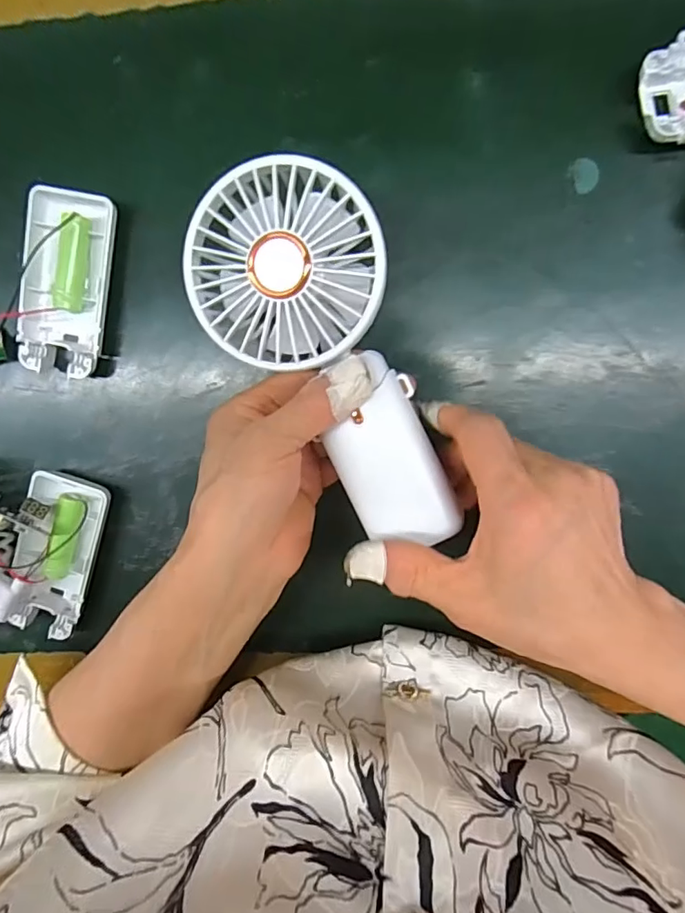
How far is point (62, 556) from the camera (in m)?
0.280
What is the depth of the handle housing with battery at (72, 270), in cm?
27.9
